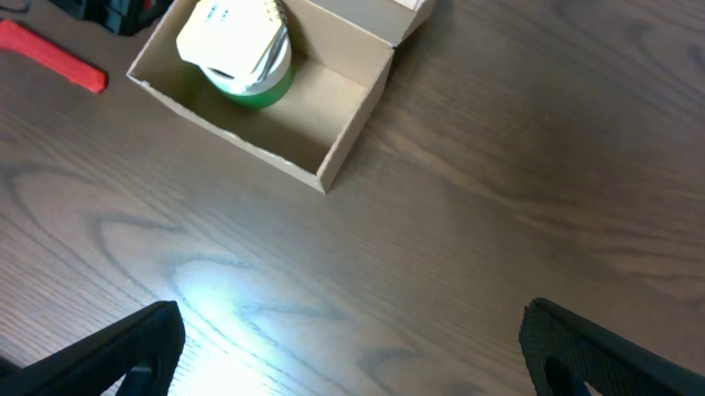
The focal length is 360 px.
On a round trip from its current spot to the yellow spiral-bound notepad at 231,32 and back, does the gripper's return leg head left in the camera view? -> No
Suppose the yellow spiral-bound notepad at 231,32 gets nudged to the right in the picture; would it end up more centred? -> Yes
